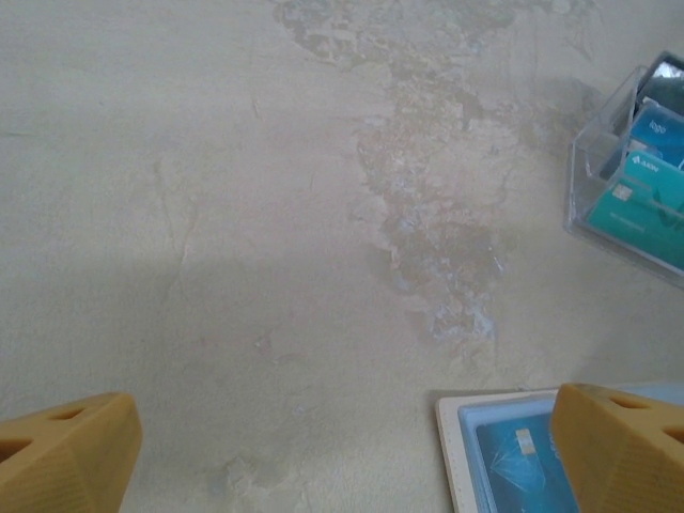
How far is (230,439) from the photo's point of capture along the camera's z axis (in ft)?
0.583

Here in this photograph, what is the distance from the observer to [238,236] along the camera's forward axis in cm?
22.2

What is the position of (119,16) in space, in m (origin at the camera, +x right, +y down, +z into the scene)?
(-0.144, -0.156, 0.272)

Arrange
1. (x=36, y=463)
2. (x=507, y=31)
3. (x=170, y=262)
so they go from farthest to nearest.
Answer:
1. (x=507, y=31)
2. (x=170, y=262)
3. (x=36, y=463)

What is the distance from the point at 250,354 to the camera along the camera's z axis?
19.6cm

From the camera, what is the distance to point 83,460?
0.249 ft

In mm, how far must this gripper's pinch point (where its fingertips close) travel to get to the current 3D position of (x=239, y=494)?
108

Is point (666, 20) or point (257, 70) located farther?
point (666, 20)

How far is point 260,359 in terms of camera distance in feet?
0.644

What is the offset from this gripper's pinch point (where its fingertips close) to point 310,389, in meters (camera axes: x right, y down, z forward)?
(-0.014, 0.030, 0.103)

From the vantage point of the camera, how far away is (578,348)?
248 millimetres

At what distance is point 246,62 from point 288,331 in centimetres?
18.9

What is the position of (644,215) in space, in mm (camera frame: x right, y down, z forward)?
(208, -26, 279)

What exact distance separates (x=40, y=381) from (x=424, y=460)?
171 mm

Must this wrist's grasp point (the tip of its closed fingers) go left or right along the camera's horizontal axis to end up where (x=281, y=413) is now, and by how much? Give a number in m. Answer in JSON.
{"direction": "left", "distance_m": 0.026}

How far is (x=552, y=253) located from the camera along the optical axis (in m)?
0.277

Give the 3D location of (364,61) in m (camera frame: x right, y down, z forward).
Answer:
(0.021, -0.147, 0.316)

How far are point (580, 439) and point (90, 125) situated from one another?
26.1 centimetres

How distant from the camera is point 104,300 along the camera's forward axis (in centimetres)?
19.0

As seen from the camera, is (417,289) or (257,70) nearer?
(417,289)

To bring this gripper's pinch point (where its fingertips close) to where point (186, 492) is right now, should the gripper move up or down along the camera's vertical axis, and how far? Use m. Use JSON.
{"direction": "down", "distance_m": 0.061}

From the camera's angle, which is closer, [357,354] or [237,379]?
[237,379]

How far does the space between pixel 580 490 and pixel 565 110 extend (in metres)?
0.356

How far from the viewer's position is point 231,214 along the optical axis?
0.745ft

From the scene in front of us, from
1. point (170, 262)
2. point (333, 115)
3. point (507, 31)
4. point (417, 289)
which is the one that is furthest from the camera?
point (507, 31)

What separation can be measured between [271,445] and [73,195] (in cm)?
15.7

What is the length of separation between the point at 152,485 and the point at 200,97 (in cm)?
21.2
